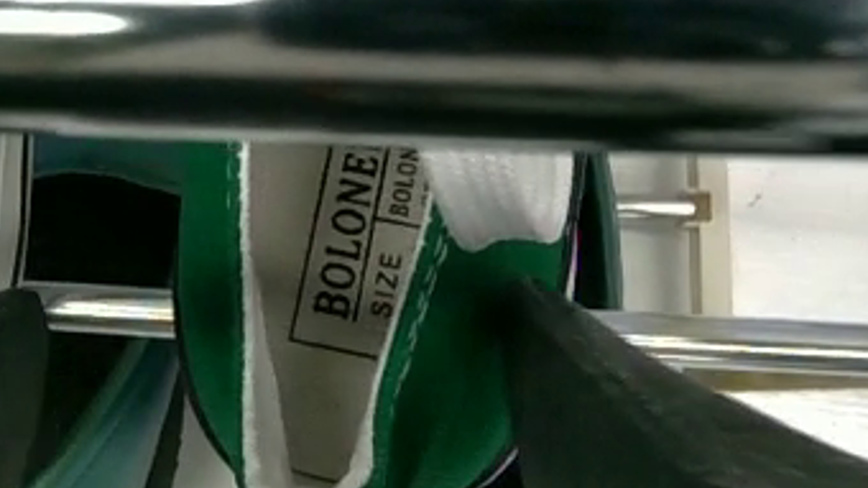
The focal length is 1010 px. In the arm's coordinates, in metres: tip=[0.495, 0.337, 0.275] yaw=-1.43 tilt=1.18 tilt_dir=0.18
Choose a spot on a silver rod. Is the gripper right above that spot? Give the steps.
Silver rod: at (302, 29)
Where the gripper would land: (271, 306)
Gap right in the image ≈ 0.014 m
Gap up in the image ≈ 0.006 m
Image right, in the arm's axes = (cos(yaw), sin(yaw)) = (cos(-1.43), sin(-1.43)) = (0.140, -0.990)
Image up, in the arm's axes = (-sin(yaw), cos(yaw)) = (0.990, 0.140)
Move = gap right × image right + gap up × image up = 0.014 × (0.140, -0.990) + 0.006 × (0.990, 0.140) = (0.008, -0.013) m
Target = tip + move = (0.495, 0.337) + (0.008, -0.013) = (0.503, 0.324) m
Length of the move = √(0.008² + (-0.013)²) = 0.015 m
Lined up (within 0.02 m)? 0.015 < 0.02, so yes
